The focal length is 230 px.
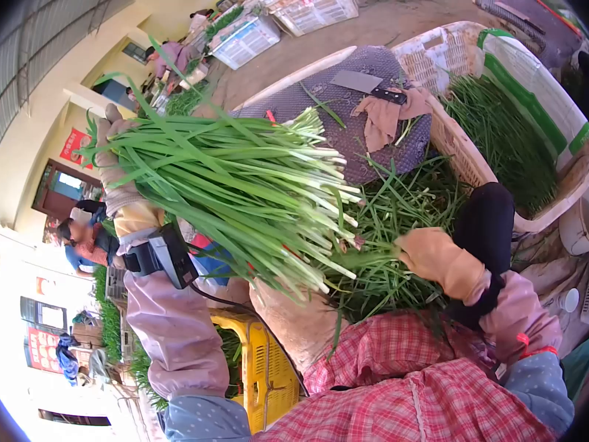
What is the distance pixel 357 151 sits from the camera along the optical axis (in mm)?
492

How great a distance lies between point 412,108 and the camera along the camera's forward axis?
0.43m

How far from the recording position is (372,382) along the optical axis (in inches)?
10.74

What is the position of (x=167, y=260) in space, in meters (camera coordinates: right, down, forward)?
(-0.129, 0.041, 0.202)

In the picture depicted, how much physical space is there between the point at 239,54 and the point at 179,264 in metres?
2.31

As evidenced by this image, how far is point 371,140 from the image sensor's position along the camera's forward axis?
0.48m

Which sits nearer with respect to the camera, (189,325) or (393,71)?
(189,325)

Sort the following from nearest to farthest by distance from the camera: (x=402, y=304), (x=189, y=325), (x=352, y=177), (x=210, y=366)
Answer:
(x=210, y=366)
(x=189, y=325)
(x=402, y=304)
(x=352, y=177)

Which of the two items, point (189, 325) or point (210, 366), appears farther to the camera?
point (189, 325)

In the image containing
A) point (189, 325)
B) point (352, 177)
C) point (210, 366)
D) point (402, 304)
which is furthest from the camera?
point (352, 177)

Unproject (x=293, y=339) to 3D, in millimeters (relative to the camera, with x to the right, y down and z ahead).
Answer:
(-2, 248, 431)

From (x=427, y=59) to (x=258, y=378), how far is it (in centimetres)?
121.2

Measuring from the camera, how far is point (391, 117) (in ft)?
1.49

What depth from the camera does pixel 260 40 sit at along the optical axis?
5.360 ft

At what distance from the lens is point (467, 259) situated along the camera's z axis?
244 mm

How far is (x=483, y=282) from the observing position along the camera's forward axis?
0.695ft

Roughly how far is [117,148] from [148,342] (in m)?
0.22

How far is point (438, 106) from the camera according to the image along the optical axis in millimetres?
418

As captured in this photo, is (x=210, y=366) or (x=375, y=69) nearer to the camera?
(x=210, y=366)

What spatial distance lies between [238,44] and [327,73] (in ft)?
5.47

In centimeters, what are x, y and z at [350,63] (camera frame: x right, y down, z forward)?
(18.3, -50.6, 58.6)

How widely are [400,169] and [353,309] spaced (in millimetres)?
347

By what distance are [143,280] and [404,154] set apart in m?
0.51
